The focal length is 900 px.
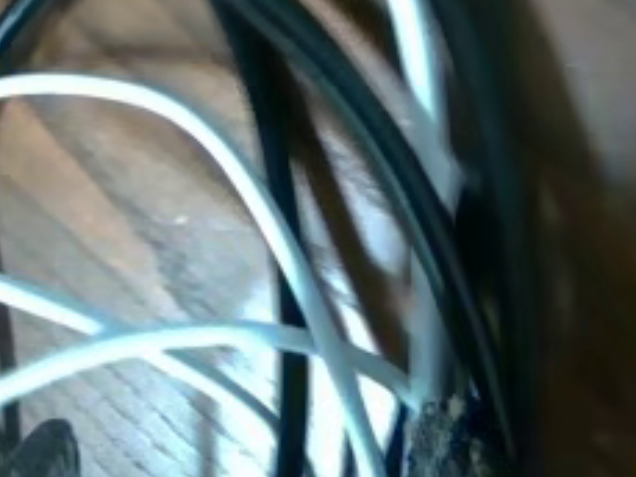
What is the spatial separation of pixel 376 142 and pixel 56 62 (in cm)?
6.2

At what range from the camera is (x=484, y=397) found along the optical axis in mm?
99

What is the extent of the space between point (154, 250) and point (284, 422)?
0.032 m

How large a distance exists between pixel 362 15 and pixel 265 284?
3.8 centimetres

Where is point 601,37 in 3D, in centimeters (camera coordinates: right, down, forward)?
(2.9, -2.1, 9.6)

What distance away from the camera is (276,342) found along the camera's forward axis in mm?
115

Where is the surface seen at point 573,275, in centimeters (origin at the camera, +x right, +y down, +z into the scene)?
(2.7, 0.4, 10.2)

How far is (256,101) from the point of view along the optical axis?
116mm

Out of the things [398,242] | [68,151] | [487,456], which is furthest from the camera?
[68,151]

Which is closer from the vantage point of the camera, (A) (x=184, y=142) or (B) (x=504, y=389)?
(B) (x=504, y=389)

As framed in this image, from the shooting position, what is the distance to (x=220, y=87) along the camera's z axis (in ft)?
0.399

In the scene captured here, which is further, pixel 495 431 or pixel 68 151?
pixel 68 151

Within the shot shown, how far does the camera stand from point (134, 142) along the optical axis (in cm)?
13.1

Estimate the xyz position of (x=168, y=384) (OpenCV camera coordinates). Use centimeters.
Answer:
(-2.3, 2.2, 13.6)

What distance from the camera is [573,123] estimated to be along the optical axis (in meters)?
0.099

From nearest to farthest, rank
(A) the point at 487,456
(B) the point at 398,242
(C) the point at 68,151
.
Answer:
(A) the point at 487,456 < (B) the point at 398,242 < (C) the point at 68,151

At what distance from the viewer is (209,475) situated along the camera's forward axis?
13.5 centimetres

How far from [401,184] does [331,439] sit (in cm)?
4.0

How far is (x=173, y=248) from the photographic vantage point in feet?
0.429

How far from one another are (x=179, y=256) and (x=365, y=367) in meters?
0.034

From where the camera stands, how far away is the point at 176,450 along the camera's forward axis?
138 millimetres

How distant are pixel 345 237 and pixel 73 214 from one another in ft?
0.161

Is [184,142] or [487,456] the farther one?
[184,142]
